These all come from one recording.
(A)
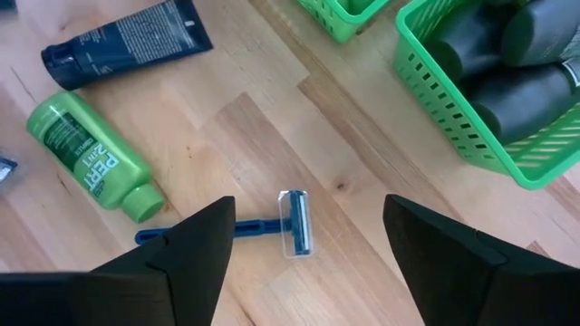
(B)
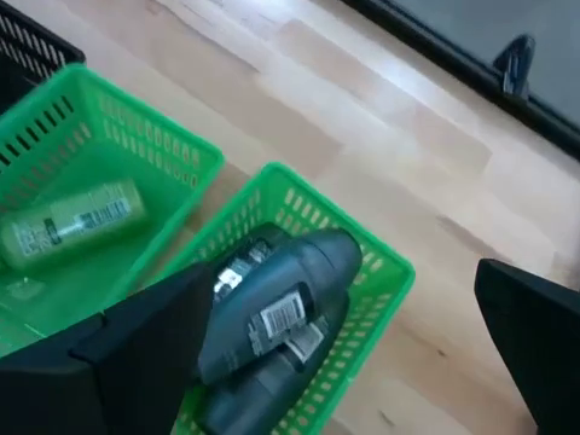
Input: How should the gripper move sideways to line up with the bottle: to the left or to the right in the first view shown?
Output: left
